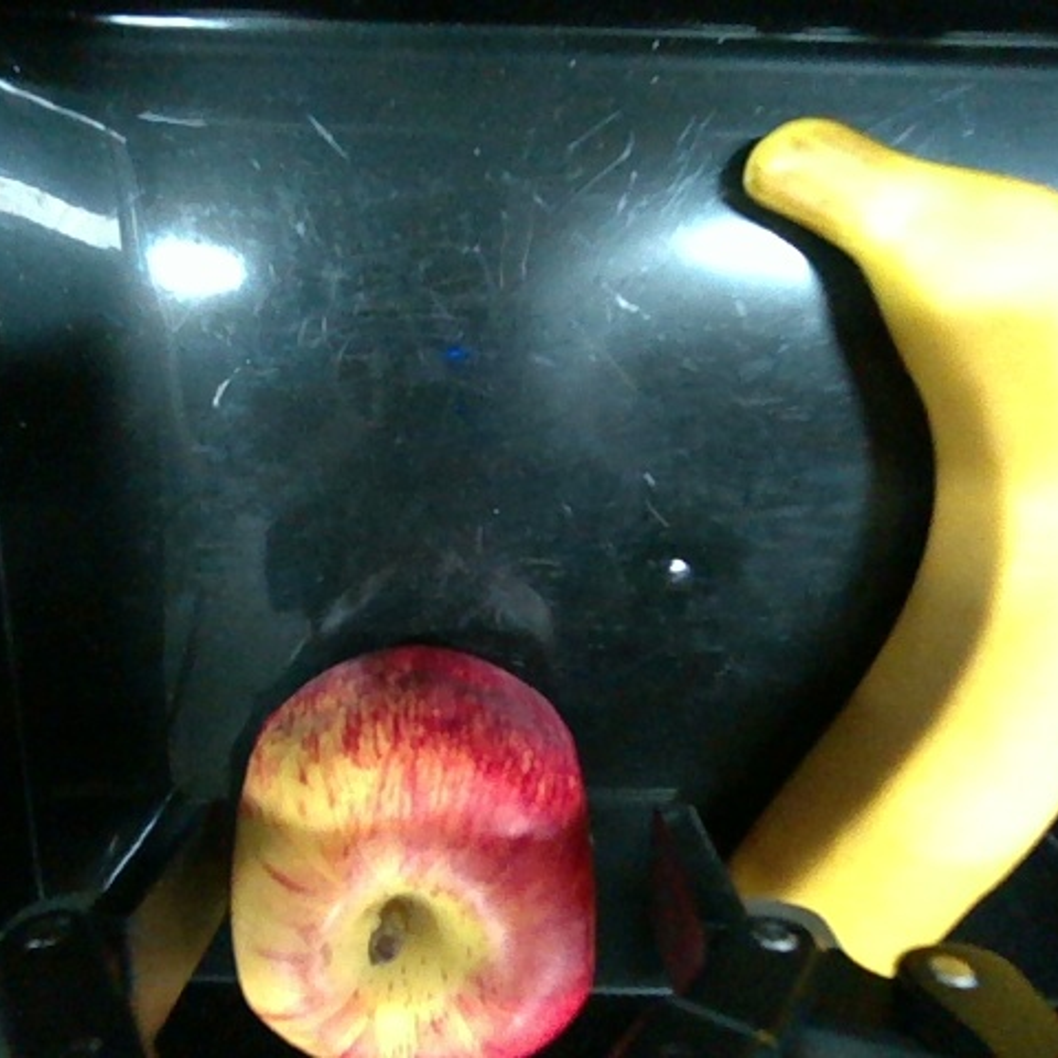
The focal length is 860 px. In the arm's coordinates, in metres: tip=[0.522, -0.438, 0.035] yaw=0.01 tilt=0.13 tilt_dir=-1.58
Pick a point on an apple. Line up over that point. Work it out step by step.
Apple: pixel (413, 847)
Going straight down, the gripper lands at: (436, 861)
Offset right in the image: about -0.001 m
Offset up in the image: about 0.025 m
Image right, in the arm's axes = (cos(yaw), sin(yaw)) = (cos(0.01), sin(0.01)) = (1.000, 0.010)
Image up, in the arm's axes = (-sin(yaw), cos(yaw)) = (-0.010, 1.000)
Move = offset right * image right + offset up * image up = -0.001 * (1.000, 0.010) + 0.025 * (-0.010, 1.000) = (-0.001, 0.025) m
New position = tip + move = (0.522, -0.438) + (-0.001, 0.025) = (0.521, -0.413) m
Length of the move = sqrt((-0.001)^2 + 0.025^2) = 0.025 m
Lined up before the move (within 0.02 m)? 0.025 >= 0.02, so no
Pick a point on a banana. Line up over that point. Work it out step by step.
Banana: pixel (1012, 554)
Going straight down, the gripper lands at: (436, 861)
Offset right in the image: about 0.104 m
Offset up in the image: about 0.059 m
Image right, in the arm's axes = (cos(yaw), sin(yaw)) = (cos(0.01), sin(0.01)) = (1.000, 0.010)
Image up, in the arm's axes = (-sin(yaw), cos(yaw)) = (-0.010, 1.000)
Move = offset right * image right + offset up * image up = 0.104 * (1.000, 0.010) + 0.059 * (-0.010, 1.000) = (0.103, 0.060) m
New position = tip + move = (0.522, -0.438) + (0.103, 0.060) = (0.625, -0.378) m
Length of the move = sqrt(0.103^2 + 0.060^2) = 0.119 m
Lined up before the move (within 0.02 m)? 0.119 >= 0.02, so no
